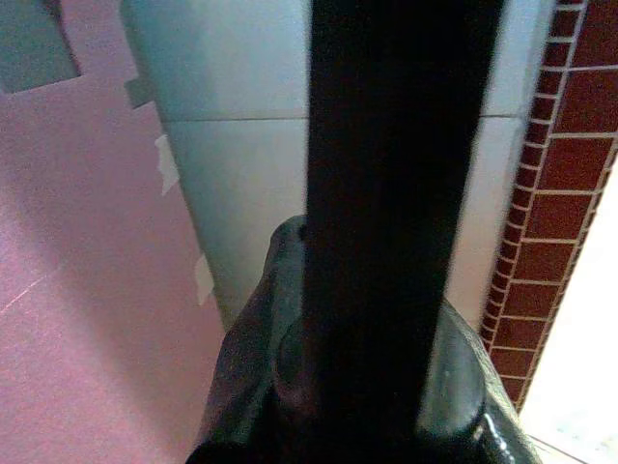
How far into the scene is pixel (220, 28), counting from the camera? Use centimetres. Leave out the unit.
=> 31.1
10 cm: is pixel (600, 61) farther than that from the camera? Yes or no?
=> yes
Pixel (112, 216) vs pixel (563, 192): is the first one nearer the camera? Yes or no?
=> yes
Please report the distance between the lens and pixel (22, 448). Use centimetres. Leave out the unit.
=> 17.6
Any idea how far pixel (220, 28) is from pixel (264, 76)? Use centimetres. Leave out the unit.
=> 4.9
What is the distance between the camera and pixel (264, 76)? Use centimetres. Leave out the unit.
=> 32.5
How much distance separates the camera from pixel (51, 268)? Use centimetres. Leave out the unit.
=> 18.8
